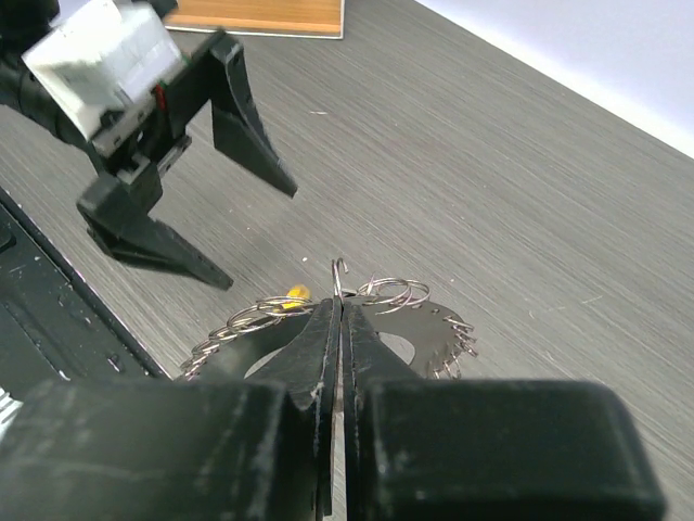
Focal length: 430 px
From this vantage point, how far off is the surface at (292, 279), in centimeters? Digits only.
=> 48
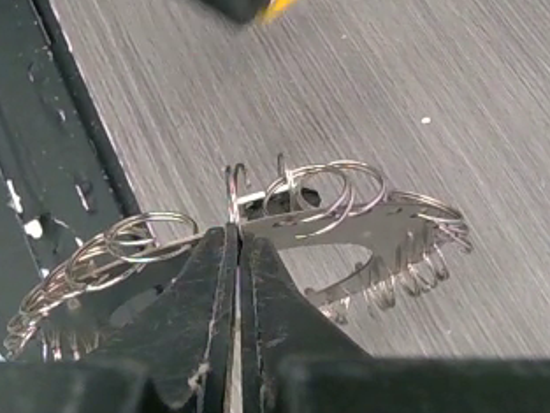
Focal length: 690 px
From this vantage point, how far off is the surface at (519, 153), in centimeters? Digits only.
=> 44
